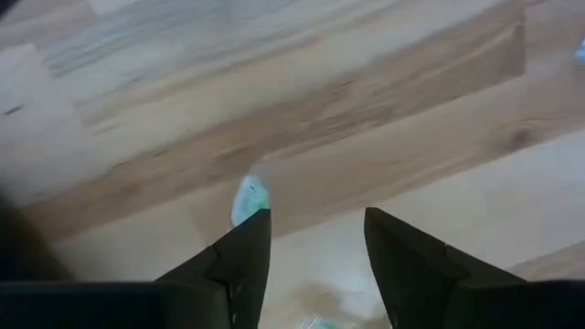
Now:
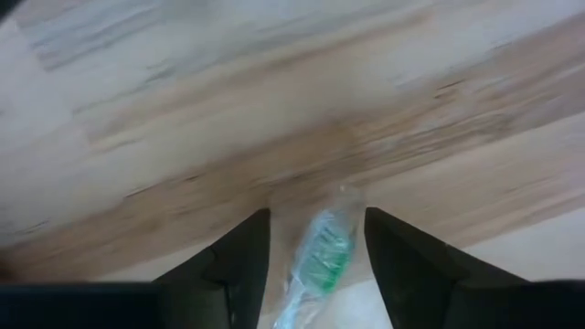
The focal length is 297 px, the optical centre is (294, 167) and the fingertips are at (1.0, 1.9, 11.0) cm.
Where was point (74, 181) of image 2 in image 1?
[74, 156]
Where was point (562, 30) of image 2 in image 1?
[420, 46]
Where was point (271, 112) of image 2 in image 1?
[215, 105]
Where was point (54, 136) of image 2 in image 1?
[59, 123]
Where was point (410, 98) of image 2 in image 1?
[315, 94]
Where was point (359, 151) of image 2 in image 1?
[282, 132]
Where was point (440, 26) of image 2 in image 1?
[330, 44]
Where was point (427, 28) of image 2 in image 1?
[320, 46]
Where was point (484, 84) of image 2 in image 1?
[369, 83]
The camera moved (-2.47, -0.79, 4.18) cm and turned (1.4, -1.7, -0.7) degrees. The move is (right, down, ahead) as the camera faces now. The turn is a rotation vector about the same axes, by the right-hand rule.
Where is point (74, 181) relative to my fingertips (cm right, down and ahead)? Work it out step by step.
In image 1: (74, 156)
Lens distortion: small
Corrected for the turn = (74, 156) rotated by (-1.4, 1.7, 0.7) degrees = (88, 161)
Disparity in y = 161 - 181 = -20 px
Pixels from centre = 161 - 167 = -6 px
Depth = (focal length * move down - pixels from centre * move ahead) / disparity = (297 * (-0.79) - (-6) * 4.18) / (-20) = (-234.63 - (-25.08)) / (-20) = -209.55 / (-20) = 10.5 cm
Right of the camera = (x - centre x) * depth / focal length = (74 - 294) * 10.5 / 297 = -7.8 cm
Down from the camera = (y - centre y) * depth / focal length = (181 - 167) * 10.5 / 297 = 0.5 cm
From the fingertips = (right, down, depth) - fingertips = (-7.8, 0.5, 10.5) - (1.0, 1.9, 11.0) = (-8.8, -1.4, -0.5) cm
Between the fingers? no
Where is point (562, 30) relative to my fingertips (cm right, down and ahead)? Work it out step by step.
In image 1: (420, 46)
Lens distortion: small
Corrected for the turn = (420, 46) rotated by (-1.4, 1.7, 0.7) degrees = (431, 54)
Disparity in x = 431 - 562 = -131 px
Pixels from centre = 431 - 294 = 137 px
Depth = (focal length * move right - pixels from centre * move ahead) / disparity = (297 * (-2.47) - 137 * 4.18) / (-131) = (-733.59 - 572.66) / (-131) = -1306.25 / (-131) = 10.0 cm
Right of the camera = (x - centre x) * depth / focal length = (562 - 294) * 10.0 / 297 = 9.0 cm
Down from the camera = (y - centre y) * depth / focal length = (30 - 167) * 10.0 / 297 = -4.6 cm
From the fingertips = (right, down, depth) - fingertips = (9.0, -4.6, 10.0) - (1.0, 1.9, 11.0) = (8.0, -6.5, -1.0) cm
Between the fingers? no
